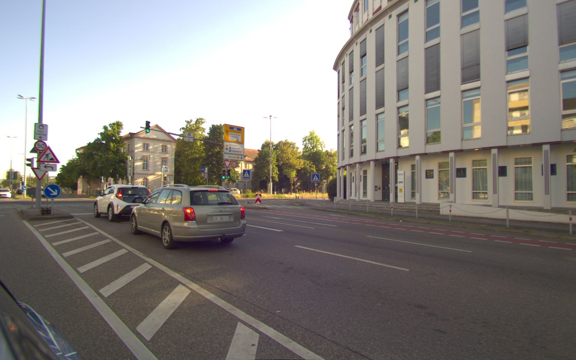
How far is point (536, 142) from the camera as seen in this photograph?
54.8ft

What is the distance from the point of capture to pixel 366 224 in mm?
13805

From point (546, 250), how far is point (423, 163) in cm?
1556

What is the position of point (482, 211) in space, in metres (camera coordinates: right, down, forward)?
(11.38, 1.79, 17.14)

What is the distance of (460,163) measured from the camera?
20763 millimetres

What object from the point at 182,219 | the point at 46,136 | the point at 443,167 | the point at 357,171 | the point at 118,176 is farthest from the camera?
the point at 118,176

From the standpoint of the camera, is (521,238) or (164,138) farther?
(164,138)

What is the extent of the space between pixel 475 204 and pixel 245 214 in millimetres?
18667

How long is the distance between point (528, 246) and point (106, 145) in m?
72.5

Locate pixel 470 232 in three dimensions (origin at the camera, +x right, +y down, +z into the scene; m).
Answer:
(7.38, 2.06, 11.83)

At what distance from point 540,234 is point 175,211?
13.4 meters

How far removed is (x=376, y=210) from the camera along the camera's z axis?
76.4 feet

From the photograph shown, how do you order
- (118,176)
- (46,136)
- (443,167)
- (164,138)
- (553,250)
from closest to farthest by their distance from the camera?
(553,250), (46,136), (443,167), (118,176), (164,138)

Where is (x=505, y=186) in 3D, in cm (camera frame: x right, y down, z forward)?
(1393, 43, 1881)

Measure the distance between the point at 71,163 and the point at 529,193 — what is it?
306 ft

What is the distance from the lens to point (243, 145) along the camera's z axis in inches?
1072

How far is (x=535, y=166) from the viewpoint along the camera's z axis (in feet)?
58.4

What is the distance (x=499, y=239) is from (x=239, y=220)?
28.4 ft

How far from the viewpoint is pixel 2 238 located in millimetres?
8002

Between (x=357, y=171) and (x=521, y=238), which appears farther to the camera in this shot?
(x=357, y=171)

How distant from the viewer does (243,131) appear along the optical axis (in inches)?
1074

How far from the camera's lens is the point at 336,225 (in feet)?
41.6

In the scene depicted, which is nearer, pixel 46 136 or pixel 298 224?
pixel 298 224
